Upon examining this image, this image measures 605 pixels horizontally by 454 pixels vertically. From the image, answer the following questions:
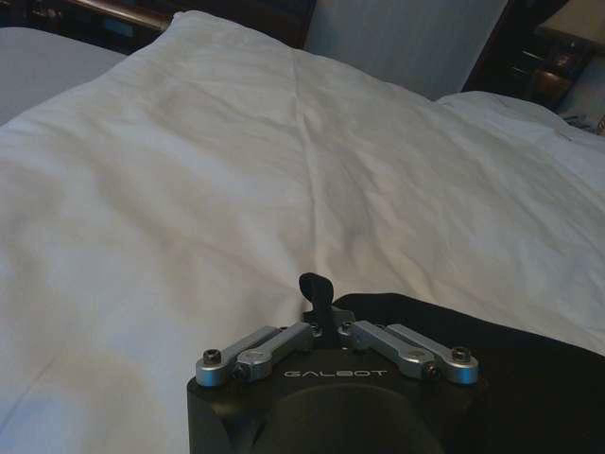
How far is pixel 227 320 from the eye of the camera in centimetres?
21.1

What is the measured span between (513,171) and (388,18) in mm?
2830

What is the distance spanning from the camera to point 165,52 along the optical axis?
72.4cm

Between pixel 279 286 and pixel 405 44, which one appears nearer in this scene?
pixel 279 286

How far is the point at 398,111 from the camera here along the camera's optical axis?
88.0 cm

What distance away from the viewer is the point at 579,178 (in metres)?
0.896

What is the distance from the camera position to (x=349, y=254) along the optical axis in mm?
310

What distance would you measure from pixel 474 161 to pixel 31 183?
27.89 inches

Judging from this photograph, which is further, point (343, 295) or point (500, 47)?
point (500, 47)

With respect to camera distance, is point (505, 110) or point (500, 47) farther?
point (500, 47)

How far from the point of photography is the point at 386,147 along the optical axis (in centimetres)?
60.4

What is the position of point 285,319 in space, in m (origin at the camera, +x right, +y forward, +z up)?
(-0.012, 0.227, -0.053)

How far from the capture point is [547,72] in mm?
2116

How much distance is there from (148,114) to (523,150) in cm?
95.3

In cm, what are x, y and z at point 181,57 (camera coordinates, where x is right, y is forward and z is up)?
(-23.9, 72.0, 33.8)

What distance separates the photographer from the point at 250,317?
21.8 cm

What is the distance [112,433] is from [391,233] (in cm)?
30.4
